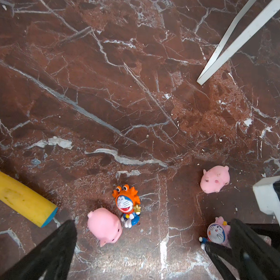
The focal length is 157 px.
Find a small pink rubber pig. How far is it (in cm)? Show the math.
Location: (104, 226)
Edges: (95, 210), (115, 241)
Apparent span = √((115 − 95)² + (241 − 210)²) = 37 px
Physical span ≈ 4.6 cm
Distance = focal length × physical span ÷ apparent span = 157 × 4.6 ÷ 37 = 19.5 cm
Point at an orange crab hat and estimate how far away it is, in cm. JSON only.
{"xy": [126, 206], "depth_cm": 20.3}
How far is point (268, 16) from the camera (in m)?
0.168
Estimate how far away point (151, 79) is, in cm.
28.0
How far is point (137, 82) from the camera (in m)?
0.271
